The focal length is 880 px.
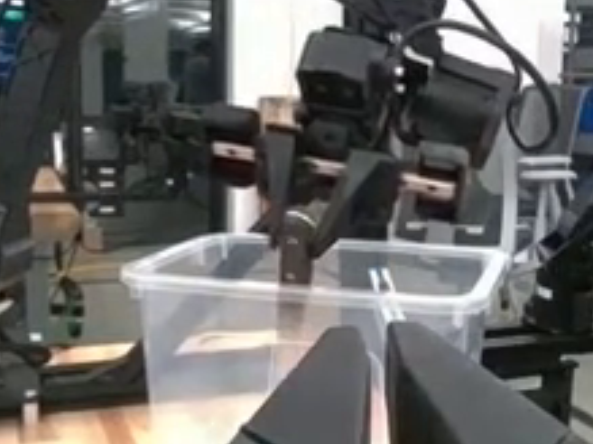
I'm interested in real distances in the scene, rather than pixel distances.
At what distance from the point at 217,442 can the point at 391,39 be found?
31.2 cm

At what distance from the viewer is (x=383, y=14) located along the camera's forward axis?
0.59 m

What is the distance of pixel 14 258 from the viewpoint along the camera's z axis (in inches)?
28.44

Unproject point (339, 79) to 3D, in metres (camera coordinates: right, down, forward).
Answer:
(0.027, -0.089, 0.546)

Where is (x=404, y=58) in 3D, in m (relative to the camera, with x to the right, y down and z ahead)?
(0.072, -0.109, 0.582)

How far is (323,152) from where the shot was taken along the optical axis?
0.57 metres

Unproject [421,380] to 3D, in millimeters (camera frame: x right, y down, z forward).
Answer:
(12, 16, 88)

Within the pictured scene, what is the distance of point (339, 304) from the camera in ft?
1.85

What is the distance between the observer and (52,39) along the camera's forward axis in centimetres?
66.0

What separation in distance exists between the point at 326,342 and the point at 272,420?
0.02 m

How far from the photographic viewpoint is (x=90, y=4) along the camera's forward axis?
65.9 cm

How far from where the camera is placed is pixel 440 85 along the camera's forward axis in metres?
0.59

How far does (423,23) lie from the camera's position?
58.8 cm

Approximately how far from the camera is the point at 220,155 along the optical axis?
24.57 inches
